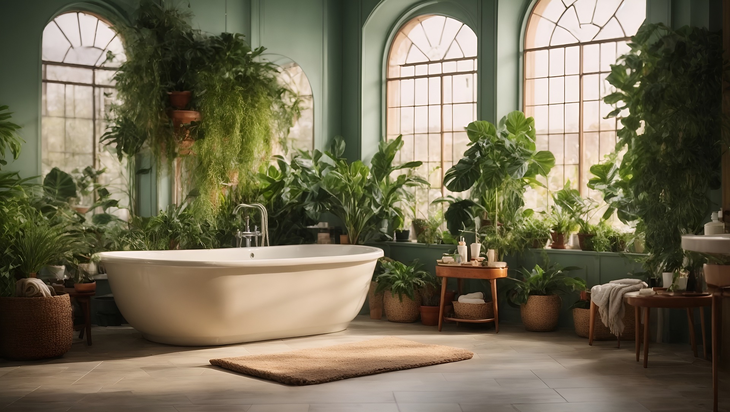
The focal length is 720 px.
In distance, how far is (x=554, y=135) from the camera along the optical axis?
20.3ft

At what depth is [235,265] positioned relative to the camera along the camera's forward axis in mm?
4566

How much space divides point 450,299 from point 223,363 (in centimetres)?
228

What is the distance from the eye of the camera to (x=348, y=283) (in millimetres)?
5305

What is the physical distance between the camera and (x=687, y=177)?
4.63m

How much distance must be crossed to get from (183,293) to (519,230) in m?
2.73

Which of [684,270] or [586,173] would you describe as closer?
[684,270]

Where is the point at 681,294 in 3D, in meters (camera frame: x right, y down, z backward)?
(1.86, 0.52, -4.22)

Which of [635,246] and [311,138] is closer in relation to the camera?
[635,246]

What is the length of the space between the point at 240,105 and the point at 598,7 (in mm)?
3059

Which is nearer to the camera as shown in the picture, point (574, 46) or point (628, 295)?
point (628, 295)

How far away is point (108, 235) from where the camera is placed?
5402 mm

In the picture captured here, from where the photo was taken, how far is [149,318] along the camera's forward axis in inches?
185

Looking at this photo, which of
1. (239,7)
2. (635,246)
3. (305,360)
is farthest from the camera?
(239,7)

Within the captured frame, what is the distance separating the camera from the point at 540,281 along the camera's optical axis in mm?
5516

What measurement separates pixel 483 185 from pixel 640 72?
1552 mm

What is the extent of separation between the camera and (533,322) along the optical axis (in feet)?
18.0

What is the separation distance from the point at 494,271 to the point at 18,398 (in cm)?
334

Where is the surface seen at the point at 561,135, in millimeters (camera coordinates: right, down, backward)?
(1685, -605, -6164)

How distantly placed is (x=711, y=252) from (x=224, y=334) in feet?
9.82

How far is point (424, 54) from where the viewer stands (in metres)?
6.95

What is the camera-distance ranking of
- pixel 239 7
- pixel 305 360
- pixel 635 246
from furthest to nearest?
pixel 239 7, pixel 635 246, pixel 305 360

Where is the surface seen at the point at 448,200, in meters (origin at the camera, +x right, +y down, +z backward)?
(0.71, -0.05, -6.09)
